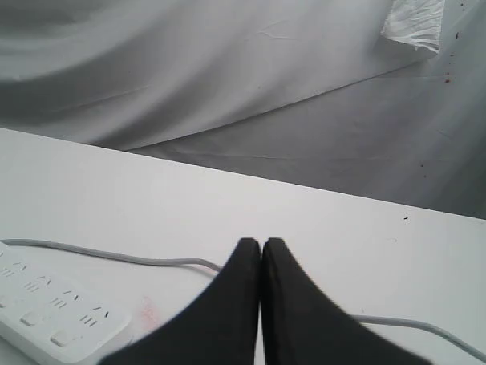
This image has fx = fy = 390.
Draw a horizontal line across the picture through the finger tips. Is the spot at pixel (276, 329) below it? Yes.
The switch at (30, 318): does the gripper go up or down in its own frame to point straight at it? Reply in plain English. For pointing at the switch at (30, 318), the required vertical shift in the gripper's own frame is down.
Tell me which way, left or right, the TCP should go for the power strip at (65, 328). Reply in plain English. To bring the tool in line with the power strip at (65, 328), nudge it left.
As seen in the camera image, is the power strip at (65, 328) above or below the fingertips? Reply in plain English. In the camera image, the power strip at (65, 328) is below the fingertips.
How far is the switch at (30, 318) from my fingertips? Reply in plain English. Straight-line range from the fingertips to the switch at (30, 318): 32.9 centimeters.
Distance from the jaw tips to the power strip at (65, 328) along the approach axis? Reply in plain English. Looking down the gripper's axis, the fingertips are behind the power strip at (65, 328) by 18.1 centimeters.
